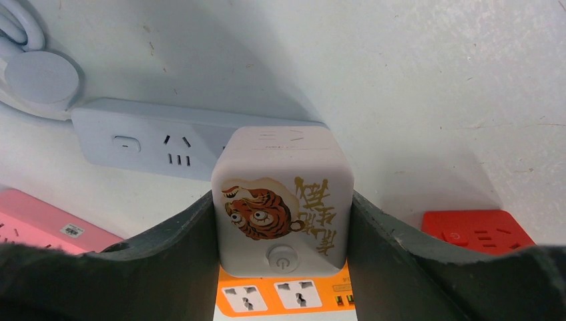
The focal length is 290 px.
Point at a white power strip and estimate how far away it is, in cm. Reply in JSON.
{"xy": [154, 138], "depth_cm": 18.8}
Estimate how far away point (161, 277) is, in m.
0.071
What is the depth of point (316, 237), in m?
0.120
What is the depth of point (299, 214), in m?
0.116
